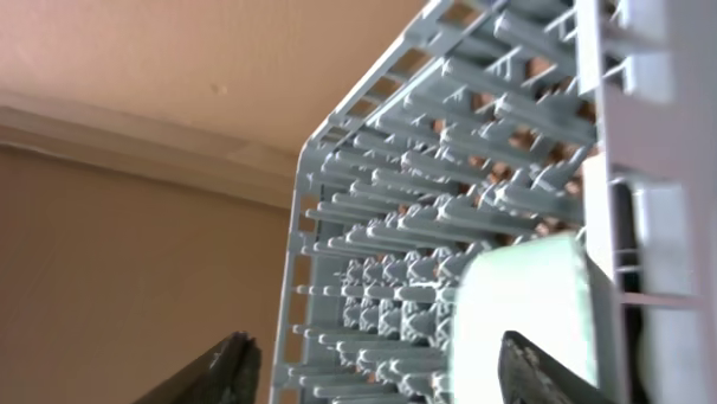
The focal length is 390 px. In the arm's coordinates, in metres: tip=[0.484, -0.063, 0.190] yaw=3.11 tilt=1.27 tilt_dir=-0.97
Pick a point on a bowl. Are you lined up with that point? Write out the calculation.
Bowl: pixel (520, 320)
Going straight down, the gripper lands at: (600, 361)
Error right in the picture ≈ -0.015 m
Error up in the picture ≈ 0.015 m
Picture right, in the arm's axes = (cos(yaw), sin(yaw)) = (cos(3.11), sin(3.11)) = (-1.000, 0.032)
Picture up, in the arm's axes = (-sin(yaw), cos(yaw)) = (-0.032, -1.000)
Move = error right * picture right + error up * picture up = -0.015 * (-1.000, 0.032) + 0.015 * (-0.032, -1.000) = (0.015, -0.015) m
Target = tip + move = (0.484, -0.063) + (0.015, -0.015) = (0.499, -0.078) m
Distance to move = sqrt(0.015^2 + (-0.015)^2) = 0.021 m
Lined up (within 0.02 m)? 0.021 >= 0.02, so no
